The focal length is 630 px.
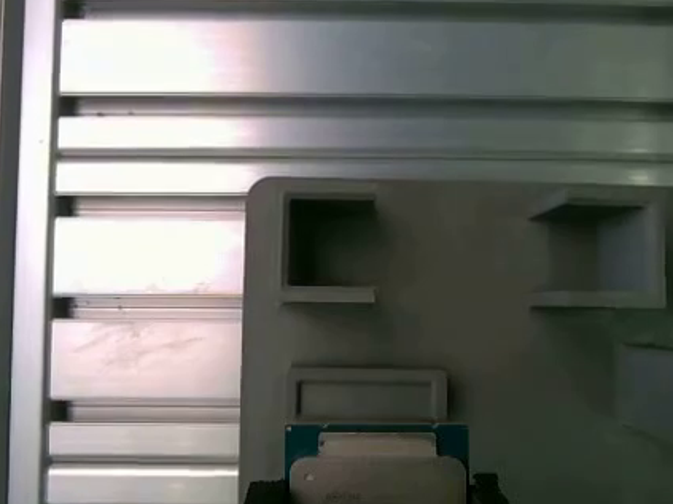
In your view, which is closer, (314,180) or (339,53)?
(314,180)

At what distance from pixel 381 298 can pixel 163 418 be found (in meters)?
0.10

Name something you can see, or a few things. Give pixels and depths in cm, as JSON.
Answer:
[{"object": "grey fixture plate", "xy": [533, 396], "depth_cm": 23.7}]

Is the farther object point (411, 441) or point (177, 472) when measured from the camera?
point (177, 472)

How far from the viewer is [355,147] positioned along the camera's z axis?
0.25m

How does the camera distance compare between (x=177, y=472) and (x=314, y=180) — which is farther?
(x=177, y=472)

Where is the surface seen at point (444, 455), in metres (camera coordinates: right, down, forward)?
(0.026, 0.050, 0.153)

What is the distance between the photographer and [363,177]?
0.823 ft

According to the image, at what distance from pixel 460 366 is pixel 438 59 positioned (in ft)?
0.40

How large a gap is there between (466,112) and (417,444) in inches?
5.71

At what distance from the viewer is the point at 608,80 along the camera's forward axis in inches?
9.97

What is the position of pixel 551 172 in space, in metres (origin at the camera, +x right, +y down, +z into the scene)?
(0.086, -0.032, 0.251)

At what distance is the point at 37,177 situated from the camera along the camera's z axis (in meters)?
0.25

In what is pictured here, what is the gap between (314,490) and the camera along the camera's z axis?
0.15m

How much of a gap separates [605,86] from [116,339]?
21.8 cm

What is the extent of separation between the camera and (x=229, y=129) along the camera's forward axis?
25.2cm

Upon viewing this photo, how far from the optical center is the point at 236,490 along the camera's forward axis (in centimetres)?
24.0

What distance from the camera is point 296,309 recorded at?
0.784 ft
